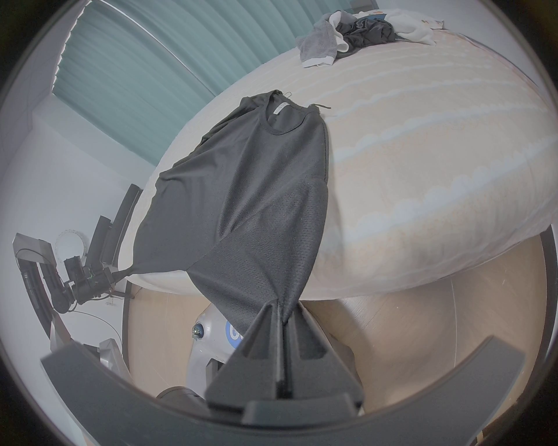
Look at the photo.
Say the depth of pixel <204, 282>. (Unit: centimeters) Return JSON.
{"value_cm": 14.5}
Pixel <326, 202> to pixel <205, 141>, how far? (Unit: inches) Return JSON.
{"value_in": 15.0}
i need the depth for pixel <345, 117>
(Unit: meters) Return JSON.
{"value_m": 0.152}
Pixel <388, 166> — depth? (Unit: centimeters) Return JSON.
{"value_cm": 10.5}
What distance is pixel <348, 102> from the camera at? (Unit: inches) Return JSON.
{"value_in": 6.3}
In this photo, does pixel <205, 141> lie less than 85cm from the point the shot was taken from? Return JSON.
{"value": true}
